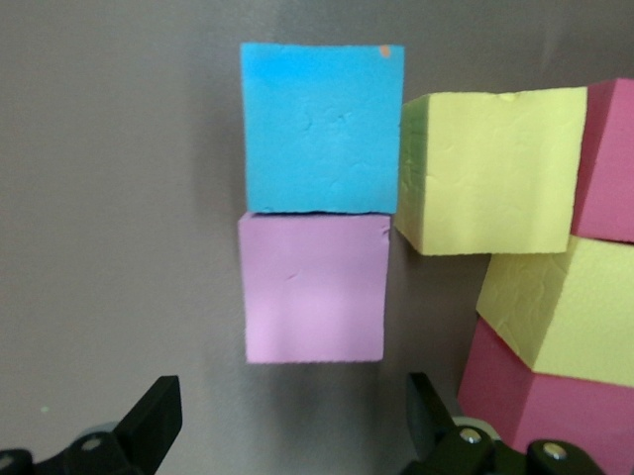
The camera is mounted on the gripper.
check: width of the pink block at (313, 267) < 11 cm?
Yes.
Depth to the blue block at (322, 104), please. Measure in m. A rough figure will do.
It's about 0.13 m away.
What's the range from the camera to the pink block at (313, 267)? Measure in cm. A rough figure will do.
That's 15 cm.
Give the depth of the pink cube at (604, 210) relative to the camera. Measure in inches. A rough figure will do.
Estimated at 6 in.
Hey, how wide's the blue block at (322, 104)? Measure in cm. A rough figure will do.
Just about 5 cm.
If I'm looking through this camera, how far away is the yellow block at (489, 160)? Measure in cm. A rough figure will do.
Its depth is about 14 cm.
